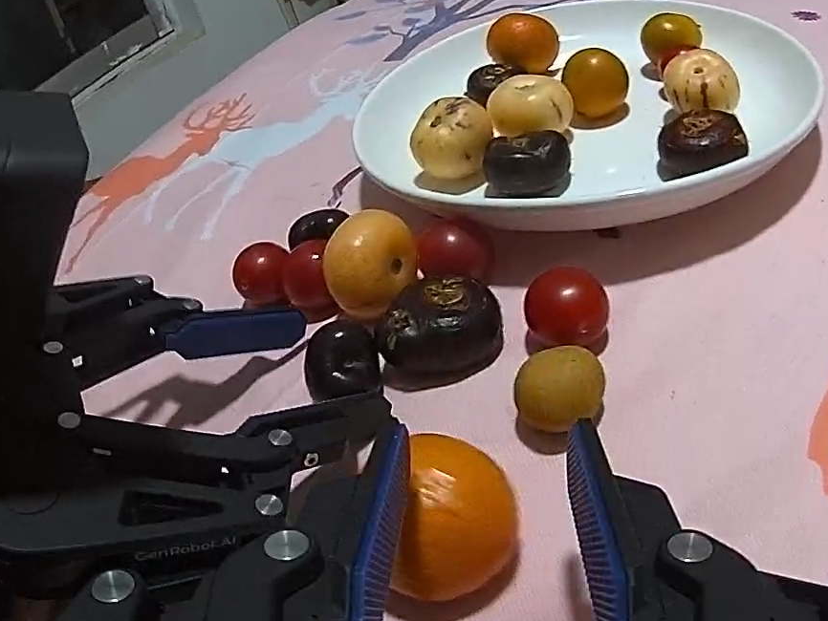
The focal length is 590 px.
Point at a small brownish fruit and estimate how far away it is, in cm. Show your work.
Location: (558, 389)
Endpoints: (513, 390), (604, 390)
Apparent span = 604 - 513 = 91 px
Real span: about 2.8 cm
Depth = focal length * real span / apparent span = 590 * 2.8 / 91 = 18.2 cm
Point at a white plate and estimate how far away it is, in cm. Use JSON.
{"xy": [612, 170], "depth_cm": 27.4}
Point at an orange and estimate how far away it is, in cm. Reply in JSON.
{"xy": [456, 516], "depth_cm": 13.1}
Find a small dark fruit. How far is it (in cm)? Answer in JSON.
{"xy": [343, 360], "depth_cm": 19.7}
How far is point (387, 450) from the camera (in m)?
0.110
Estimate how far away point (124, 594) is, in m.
0.061
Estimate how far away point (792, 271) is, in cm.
20.8
